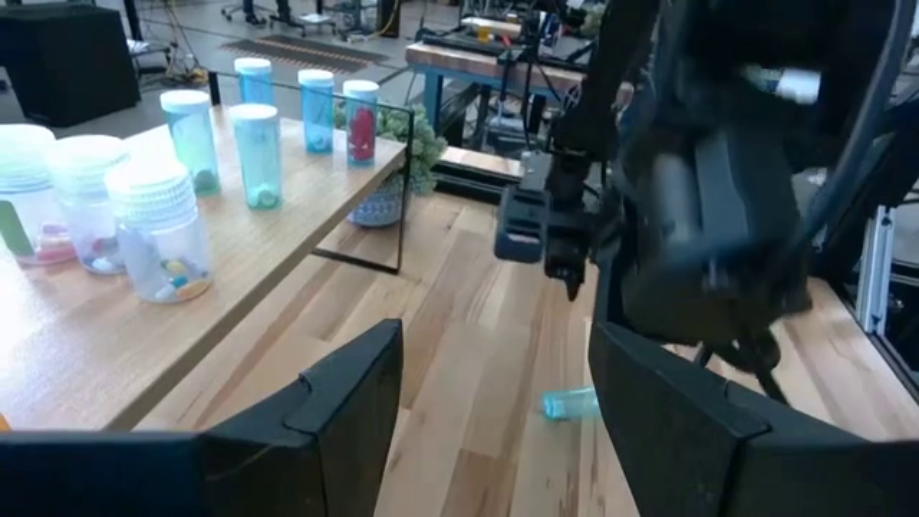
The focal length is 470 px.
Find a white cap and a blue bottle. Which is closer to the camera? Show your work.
White cap: at (180, 101), depth ≈ 27.9 cm
Blue bottle: at (318, 79), depth ≈ 36.0 cm
Depths: 27.9 < 36.0
Closer: white cap
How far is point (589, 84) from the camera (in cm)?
55.2
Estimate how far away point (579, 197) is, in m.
0.647
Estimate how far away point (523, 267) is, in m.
0.548
